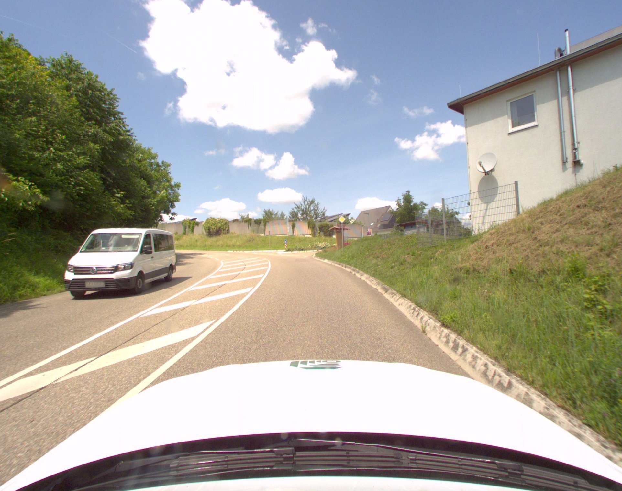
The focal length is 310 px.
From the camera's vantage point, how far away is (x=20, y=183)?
38.4 feet

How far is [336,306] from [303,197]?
6119 cm

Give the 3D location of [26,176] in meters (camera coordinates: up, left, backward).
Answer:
(2.85, 11.84, -13.01)

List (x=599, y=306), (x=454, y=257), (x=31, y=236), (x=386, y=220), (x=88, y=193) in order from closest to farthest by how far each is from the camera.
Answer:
(x=599, y=306)
(x=454, y=257)
(x=31, y=236)
(x=88, y=193)
(x=386, y=220)

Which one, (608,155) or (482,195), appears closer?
(608,155)

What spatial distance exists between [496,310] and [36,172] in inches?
731

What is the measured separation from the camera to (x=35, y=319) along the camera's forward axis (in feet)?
23.5

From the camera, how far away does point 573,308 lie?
360 centimetres

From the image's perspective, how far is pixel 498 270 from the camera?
6.05 meters

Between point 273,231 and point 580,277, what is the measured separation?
60550 mm

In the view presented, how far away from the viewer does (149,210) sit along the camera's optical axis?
28502mm

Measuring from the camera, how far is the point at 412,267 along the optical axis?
10.7m

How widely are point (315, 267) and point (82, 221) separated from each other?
13.2 meters

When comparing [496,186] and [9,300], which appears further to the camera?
[496,186]

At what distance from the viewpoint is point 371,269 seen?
1394cm

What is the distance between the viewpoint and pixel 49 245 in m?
14.2

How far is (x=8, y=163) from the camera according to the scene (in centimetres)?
1308

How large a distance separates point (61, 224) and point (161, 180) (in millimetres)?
28493

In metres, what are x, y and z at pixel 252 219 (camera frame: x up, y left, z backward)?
(5.51, 12.65, -67.76)

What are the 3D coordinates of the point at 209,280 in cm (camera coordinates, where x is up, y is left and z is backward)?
(-159, 467, -1451)

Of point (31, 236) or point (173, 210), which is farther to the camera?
point (173, 210)

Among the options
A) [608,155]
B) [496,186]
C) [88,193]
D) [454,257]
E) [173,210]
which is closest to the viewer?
[454,257]

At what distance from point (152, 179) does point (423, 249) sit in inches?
1403
